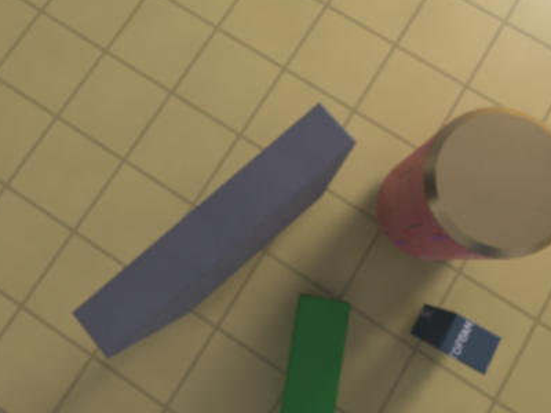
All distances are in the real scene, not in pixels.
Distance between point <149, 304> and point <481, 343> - 178 millimeters
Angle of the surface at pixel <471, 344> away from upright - 90°
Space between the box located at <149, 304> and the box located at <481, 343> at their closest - 92 millimeters
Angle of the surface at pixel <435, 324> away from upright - 0°
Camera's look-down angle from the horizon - 84°
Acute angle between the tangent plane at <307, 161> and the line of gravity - 90°
